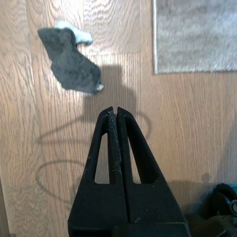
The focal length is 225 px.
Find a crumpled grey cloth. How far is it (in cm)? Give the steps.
Location: (71, 67)
Edge pixels: (45, 28), (92, 93)
Apparent size = sqrt((92 - 45)**2 + (93 - 28)**2) = 80 px
Actual size ~ 17.1 cm
Depth = focal length * actual size / apparent size = 225 * 17.1 / 80 = 48.1 cm
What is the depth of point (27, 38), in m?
0.507
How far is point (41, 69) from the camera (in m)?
0.523
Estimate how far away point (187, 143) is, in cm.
56.7
